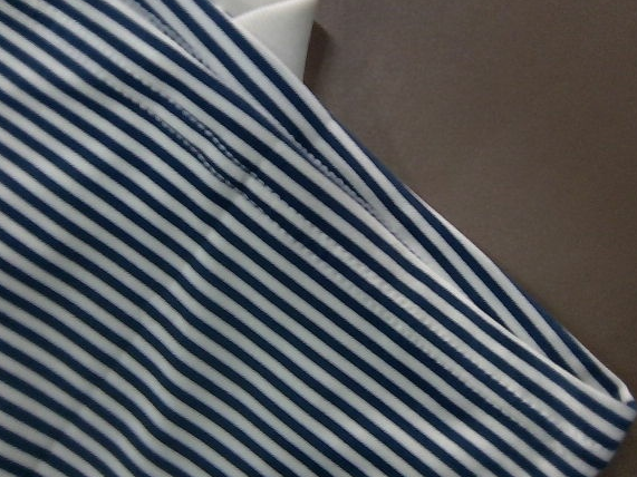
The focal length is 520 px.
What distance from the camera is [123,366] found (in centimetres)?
14.9

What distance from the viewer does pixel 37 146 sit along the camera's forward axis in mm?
147

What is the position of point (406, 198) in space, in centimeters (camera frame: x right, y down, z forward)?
(2.6, -1.1, 14.9)

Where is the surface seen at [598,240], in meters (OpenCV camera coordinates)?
(0.084, 0.001, 0.152)

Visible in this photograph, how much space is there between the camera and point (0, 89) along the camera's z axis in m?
0.150

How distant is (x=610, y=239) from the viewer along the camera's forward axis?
15.1 cm

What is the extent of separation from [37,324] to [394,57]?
129mm

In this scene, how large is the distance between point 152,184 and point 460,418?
0.109m

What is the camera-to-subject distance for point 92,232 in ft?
0.477

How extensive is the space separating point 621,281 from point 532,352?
36 millimetres

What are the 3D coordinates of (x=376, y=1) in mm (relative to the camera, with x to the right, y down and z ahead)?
(17, -71, 154)

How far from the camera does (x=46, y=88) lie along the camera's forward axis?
0.492 ft

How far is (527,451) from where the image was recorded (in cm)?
14.4

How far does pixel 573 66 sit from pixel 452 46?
0.122 feet

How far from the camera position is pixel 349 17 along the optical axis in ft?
0.504

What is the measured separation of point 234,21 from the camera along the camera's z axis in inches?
5.85

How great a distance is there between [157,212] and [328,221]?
48mm
